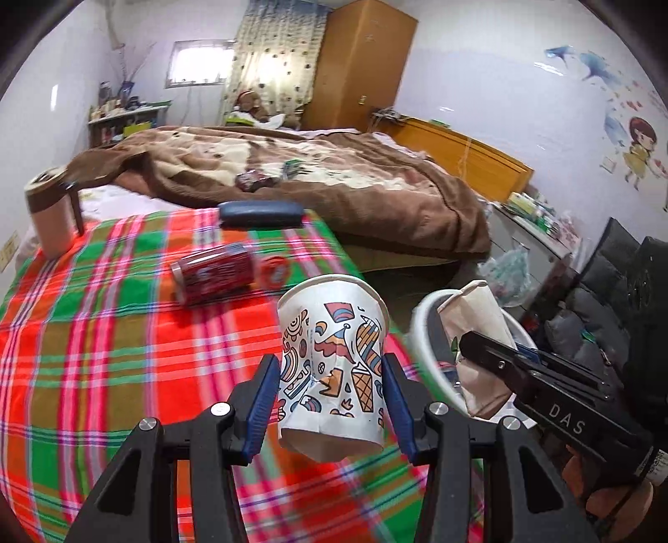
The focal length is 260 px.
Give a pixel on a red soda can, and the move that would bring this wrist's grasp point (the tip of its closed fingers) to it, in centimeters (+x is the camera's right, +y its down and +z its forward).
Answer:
(215, 272), offset (-11.2, -5.5, 10.1)

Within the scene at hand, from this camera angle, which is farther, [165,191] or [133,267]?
[165,191]

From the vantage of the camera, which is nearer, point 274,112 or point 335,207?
point 335,207

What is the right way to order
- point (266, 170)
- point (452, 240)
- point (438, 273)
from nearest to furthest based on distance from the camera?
point (266, 170) < point (452, 240) < point (438, 273)

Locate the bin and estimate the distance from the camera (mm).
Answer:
[422, 329], 284 mm

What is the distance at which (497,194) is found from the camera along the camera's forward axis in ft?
3.72

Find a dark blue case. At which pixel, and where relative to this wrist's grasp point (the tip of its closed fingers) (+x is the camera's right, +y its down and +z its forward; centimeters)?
(261, 211), offset (-11.0, -16.4, 25.2)

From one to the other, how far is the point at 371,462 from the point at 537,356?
144 millimetres

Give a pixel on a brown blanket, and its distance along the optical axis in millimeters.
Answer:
(334, 176), 919 millimeters

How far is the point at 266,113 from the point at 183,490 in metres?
2.74

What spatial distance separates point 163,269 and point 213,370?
16.0 centimetres

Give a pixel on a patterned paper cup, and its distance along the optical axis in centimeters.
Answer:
[334,359], 9.6 centimeters

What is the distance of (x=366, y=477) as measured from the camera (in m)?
0.15

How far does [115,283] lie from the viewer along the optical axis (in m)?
0.23

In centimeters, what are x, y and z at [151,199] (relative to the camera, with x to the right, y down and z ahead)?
(-47.6, -24.8, 52.6)

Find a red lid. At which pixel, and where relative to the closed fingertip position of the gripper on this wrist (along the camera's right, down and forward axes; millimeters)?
(275,269), offset (-61, -60, 148)

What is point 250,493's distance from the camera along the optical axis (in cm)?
12.8

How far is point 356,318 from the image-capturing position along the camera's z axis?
0.363 feet

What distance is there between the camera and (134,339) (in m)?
0.19

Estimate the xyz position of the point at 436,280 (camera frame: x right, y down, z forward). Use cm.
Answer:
(49.7, -5.8, 114.2)

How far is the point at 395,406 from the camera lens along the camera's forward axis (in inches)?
3.42

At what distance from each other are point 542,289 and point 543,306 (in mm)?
71

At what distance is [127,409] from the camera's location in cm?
14.2
